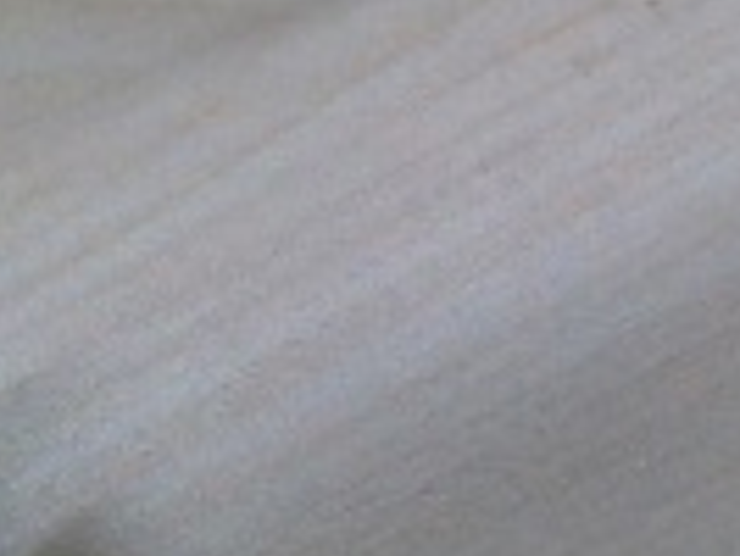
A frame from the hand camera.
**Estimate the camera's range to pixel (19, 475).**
4.2 inches

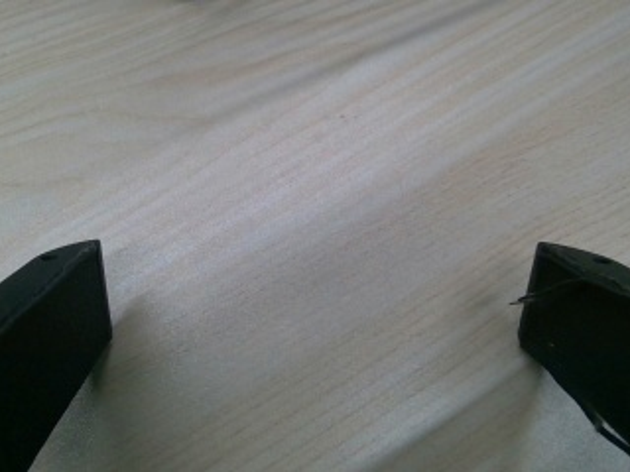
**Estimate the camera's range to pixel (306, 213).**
4.4 inches

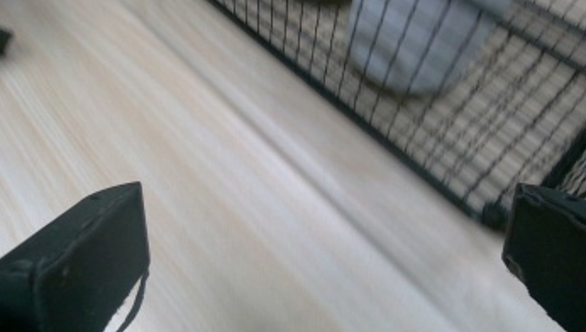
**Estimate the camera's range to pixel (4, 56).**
9.7 inches

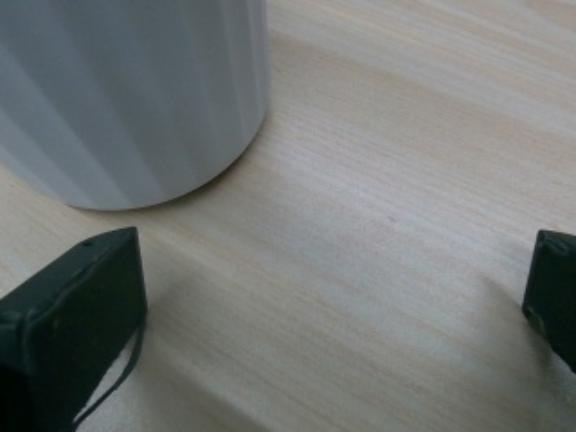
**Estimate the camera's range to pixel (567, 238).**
3.0 inches

